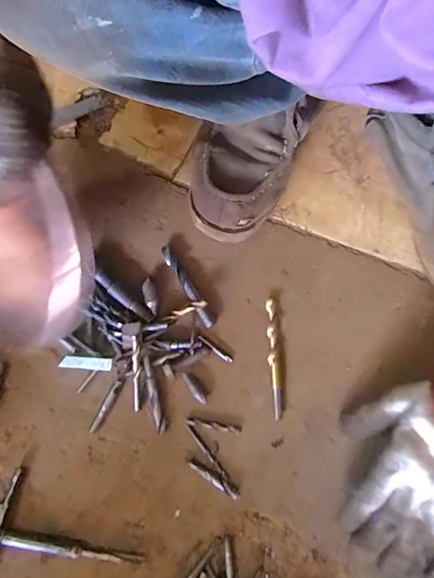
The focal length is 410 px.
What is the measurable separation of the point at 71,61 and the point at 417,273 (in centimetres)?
42.0

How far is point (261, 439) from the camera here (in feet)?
1.424

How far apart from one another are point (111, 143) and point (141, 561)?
462mm

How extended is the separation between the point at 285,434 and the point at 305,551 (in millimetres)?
105

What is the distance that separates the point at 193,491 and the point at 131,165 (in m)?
0.379

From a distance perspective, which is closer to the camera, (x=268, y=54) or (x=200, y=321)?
(x=268, y=54)

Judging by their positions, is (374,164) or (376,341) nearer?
(376,341)

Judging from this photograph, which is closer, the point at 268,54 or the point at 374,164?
the point at 268,54

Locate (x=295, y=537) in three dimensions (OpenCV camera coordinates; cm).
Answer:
(7.7, 24.1, 41.3)

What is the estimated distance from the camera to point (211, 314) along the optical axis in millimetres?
462

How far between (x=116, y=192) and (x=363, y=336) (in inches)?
13.24

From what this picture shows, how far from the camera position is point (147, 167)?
1.694 ft

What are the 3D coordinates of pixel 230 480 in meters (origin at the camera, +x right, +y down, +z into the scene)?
(0.014, 0.192, 0.428)

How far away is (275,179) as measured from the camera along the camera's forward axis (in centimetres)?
44.9

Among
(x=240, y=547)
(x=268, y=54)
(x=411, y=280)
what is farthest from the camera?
(x=411, y=280)

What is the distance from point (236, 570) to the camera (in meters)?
0.404

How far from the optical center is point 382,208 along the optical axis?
48.7 centimetres

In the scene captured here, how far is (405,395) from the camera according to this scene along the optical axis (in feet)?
1.263

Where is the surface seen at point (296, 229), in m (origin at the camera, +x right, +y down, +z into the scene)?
(0.095, -0.071, 0.483)

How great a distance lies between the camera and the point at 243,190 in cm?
43.8

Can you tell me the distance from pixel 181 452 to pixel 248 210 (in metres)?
0.262

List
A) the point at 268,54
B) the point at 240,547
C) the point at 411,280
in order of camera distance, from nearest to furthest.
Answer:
the point at 268,54
the point at 240,547
the point at 411,280

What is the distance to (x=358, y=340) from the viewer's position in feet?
1.482
